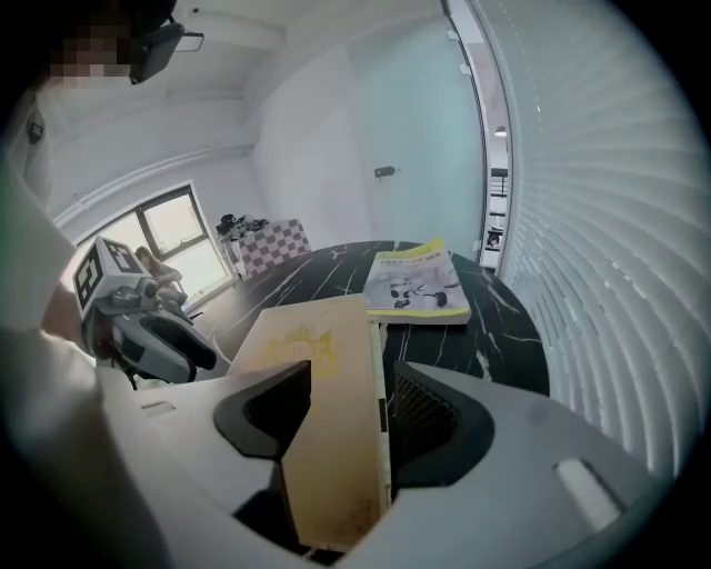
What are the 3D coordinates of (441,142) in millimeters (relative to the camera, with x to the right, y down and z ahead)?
(663, -1061, 996)

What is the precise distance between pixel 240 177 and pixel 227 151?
496 millimetres

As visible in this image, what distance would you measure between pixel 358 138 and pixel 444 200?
0.99 m

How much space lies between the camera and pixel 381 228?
5.588ft

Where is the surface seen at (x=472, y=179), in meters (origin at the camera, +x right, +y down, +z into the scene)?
(0.910, -0.782, 1.033)

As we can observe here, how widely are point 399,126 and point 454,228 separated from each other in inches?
39.16

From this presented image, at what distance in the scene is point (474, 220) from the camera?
3.881ft

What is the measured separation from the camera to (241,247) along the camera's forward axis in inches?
46.14

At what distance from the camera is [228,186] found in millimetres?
2138

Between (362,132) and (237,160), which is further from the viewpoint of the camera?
(237,160)

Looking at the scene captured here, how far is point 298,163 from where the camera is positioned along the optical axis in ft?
5.97

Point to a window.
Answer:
(178, 240)

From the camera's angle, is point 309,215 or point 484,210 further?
point 309,215

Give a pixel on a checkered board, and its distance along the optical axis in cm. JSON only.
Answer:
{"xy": [272, 238], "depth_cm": 138.0}

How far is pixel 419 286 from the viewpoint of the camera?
1.007 ft

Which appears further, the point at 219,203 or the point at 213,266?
the point at 213,266

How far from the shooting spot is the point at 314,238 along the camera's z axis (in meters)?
2.38

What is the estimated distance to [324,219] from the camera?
6.813 ft

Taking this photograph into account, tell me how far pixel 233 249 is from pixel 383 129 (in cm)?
173.2
